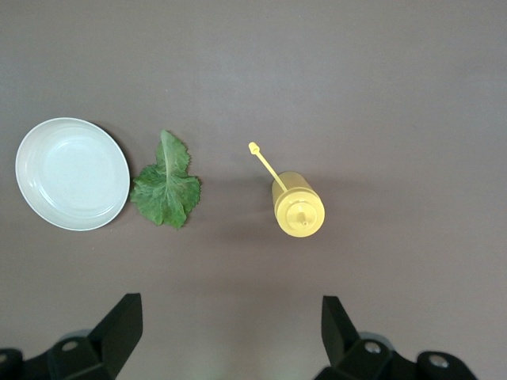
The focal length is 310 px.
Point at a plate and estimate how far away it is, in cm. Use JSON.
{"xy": [73, 176], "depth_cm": 54.8}
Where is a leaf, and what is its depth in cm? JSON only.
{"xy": [164, 194], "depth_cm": 53.7}
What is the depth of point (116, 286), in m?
0.598
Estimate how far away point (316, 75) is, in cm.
50.9
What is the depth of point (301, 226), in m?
0.387
